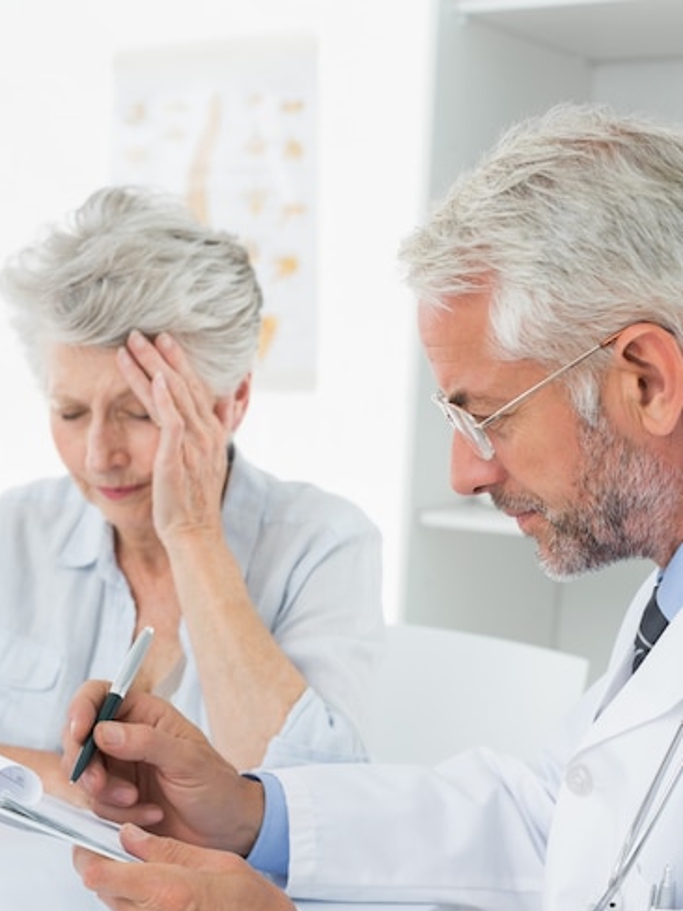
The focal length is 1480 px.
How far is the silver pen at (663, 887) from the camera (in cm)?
97.0
